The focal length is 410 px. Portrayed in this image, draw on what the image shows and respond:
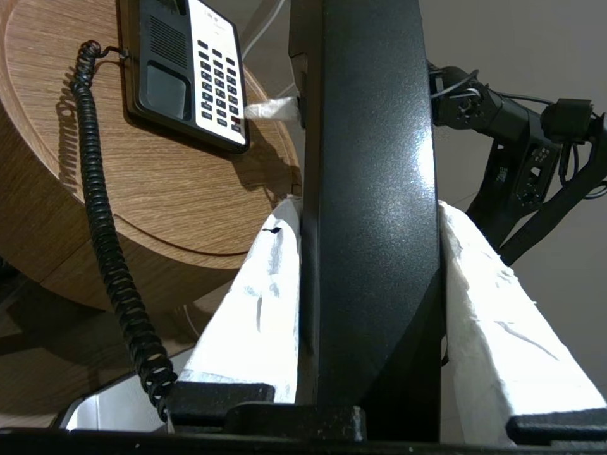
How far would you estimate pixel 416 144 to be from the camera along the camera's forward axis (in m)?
0.112

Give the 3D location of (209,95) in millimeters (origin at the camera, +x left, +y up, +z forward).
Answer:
(115, 164, 517)

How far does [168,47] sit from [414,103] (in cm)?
45.2

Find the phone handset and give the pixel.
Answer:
(365, 208)

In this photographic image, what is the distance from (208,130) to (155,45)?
108mm

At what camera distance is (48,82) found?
1.312ft

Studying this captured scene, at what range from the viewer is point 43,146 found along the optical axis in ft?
1.192

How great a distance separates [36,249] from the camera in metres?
0.419

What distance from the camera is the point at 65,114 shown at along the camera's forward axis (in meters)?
0.400

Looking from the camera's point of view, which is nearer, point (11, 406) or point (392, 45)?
point (392, 45)

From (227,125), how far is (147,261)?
21.0 cm

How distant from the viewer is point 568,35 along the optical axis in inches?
31.63

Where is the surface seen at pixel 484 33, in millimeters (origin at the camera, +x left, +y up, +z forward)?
(-402, 432, 887)

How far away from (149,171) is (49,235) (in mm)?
112

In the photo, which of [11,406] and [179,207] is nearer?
[179,207]

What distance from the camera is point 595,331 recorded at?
836 mm

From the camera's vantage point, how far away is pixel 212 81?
1.730 feet
